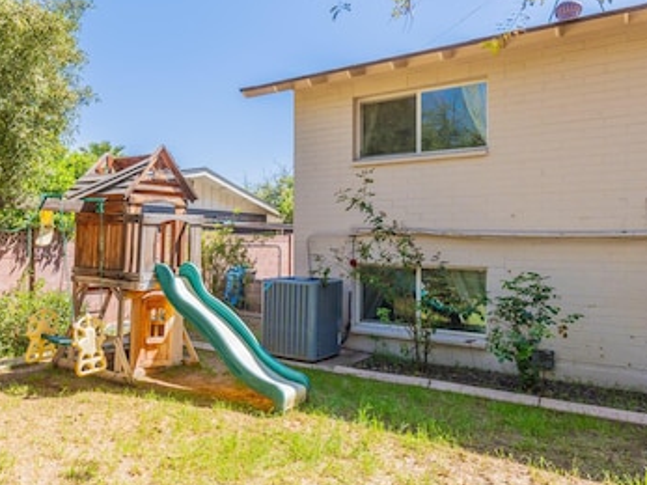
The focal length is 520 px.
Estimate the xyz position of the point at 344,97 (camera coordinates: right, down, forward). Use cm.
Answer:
(26, -223, 814)

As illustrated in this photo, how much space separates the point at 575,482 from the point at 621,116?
4330mm

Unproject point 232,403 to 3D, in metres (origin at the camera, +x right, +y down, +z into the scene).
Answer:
(-1.02, 1.75, 5.56)

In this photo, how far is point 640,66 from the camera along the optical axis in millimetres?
6535

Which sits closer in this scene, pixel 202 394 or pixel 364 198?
pixel 202 394

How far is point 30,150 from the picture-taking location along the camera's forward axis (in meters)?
6.69

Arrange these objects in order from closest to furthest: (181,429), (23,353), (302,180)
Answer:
(181,429) → (23,353) → (302,180)

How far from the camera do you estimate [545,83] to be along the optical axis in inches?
275

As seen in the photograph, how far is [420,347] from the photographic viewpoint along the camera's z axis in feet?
25.2

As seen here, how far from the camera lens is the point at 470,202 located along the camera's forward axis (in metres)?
7.40

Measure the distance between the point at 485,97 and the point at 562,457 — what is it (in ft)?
14.9

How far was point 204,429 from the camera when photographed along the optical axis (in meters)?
4.73

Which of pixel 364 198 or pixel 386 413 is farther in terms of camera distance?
pixel 364 198

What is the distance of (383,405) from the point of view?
569 cm

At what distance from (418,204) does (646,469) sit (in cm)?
410

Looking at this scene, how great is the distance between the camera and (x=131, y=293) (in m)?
6.48

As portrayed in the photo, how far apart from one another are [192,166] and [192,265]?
13550mm

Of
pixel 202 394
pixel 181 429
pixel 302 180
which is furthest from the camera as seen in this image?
pixel 302 180

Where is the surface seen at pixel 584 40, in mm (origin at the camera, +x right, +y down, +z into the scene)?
(3042, -2426, 6770)

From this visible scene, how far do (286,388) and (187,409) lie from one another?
1.06 meters

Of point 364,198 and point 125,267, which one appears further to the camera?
point 364,198

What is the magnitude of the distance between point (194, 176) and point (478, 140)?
14.1 metres

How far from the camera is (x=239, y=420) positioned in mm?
5057
